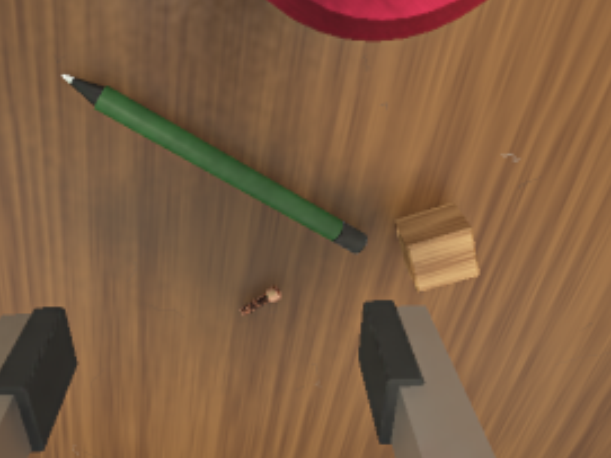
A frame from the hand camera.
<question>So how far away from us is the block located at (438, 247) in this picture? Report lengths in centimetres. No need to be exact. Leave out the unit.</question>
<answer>24</answer>
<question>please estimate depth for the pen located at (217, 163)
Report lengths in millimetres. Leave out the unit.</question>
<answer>224</answer>
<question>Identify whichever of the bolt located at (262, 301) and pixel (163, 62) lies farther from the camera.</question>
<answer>bolt located at (262, 301)</answer>
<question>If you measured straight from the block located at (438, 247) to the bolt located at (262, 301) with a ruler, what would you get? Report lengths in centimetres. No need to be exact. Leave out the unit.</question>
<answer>9</answer>
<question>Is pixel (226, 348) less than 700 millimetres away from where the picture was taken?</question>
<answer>Yes.</answer>
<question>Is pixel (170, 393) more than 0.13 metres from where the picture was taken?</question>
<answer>Yes.</answer>
